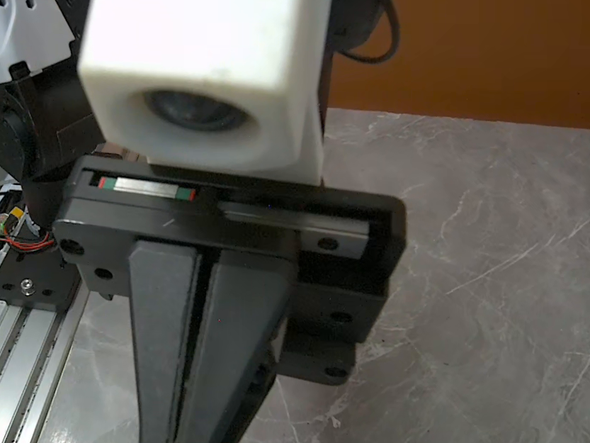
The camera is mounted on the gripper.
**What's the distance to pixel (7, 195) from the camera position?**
0.423 m

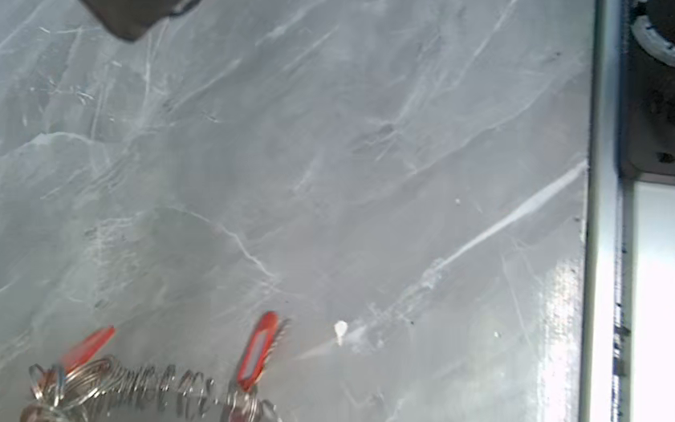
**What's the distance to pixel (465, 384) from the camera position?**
0.320 m

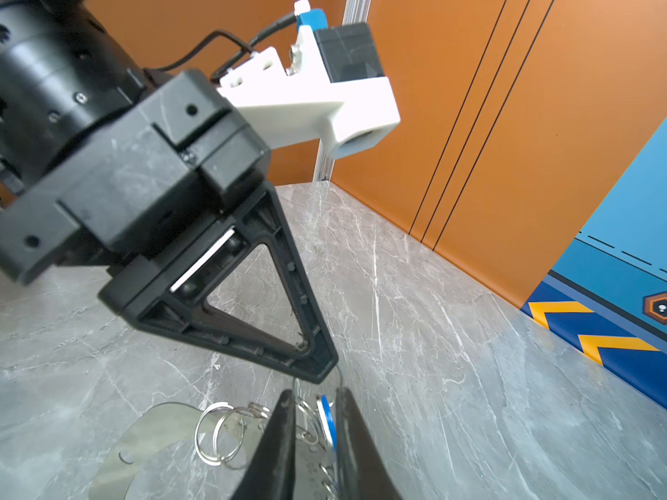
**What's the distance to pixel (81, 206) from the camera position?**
0.061 m

